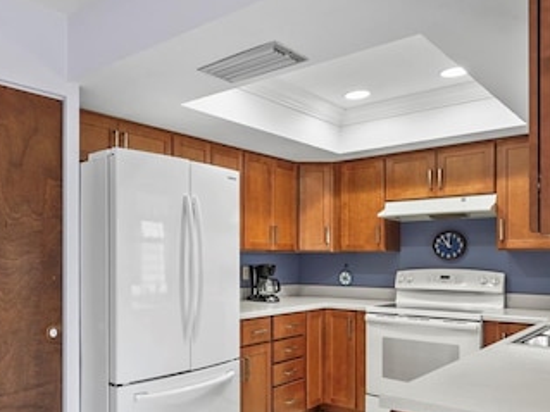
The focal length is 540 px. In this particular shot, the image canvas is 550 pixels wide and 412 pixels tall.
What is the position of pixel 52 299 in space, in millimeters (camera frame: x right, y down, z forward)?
(-1028, 427, 2334)

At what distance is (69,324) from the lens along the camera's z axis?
2.40 meters

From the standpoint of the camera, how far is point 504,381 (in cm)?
173

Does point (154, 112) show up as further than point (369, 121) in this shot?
No

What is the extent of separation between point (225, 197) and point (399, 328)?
5.69 feet

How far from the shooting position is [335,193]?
4850mm

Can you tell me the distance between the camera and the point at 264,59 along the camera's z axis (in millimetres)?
2454

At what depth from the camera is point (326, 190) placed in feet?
15.8

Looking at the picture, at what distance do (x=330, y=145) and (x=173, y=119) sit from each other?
1535 mm

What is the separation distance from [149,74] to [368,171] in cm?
260

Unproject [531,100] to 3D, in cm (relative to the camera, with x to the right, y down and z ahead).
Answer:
(63, -25, 156)

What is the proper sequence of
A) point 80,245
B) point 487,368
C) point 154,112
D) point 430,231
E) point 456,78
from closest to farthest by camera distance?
point 487,368 < point 80,245 < point 154,112 < point 456,78 < point 430,231

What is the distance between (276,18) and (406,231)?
3.12m

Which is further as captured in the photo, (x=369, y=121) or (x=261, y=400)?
(x=369, y=121)

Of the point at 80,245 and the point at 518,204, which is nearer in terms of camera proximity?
the point at 80,245

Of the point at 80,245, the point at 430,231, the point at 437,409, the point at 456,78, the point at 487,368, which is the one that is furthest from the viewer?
the point at 430,231

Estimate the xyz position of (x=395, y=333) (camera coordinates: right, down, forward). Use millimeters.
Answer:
(825, 912, 3966)

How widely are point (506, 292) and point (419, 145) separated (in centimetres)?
127

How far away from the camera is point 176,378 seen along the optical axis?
257 centimetres

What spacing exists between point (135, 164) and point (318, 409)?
111 inches

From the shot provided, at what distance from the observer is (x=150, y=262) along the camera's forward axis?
2.50 meters

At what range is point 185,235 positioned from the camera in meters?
2.70

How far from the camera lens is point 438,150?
4447 millimetres
